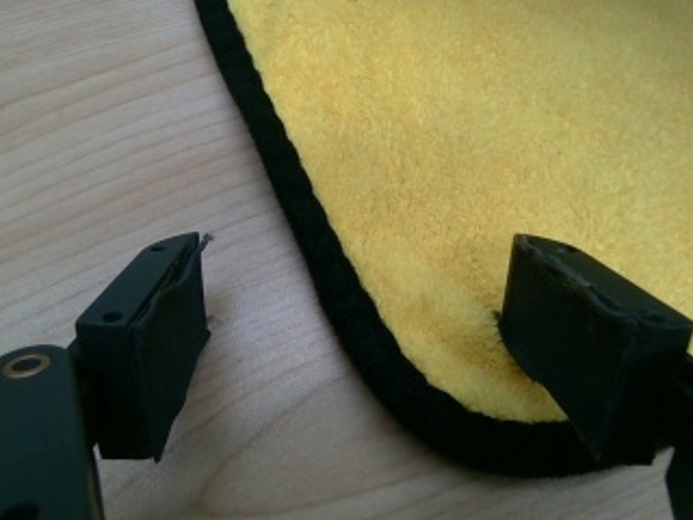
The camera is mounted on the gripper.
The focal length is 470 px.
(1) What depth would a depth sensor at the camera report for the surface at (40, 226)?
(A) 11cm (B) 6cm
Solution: A
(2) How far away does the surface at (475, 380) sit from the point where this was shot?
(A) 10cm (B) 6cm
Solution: A
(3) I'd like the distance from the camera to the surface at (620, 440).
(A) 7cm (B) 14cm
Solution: A
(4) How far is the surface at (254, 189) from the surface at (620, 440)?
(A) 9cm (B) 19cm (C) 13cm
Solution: A
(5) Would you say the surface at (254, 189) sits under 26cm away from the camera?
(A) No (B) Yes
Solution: B
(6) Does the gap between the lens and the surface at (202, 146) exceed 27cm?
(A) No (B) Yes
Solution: A
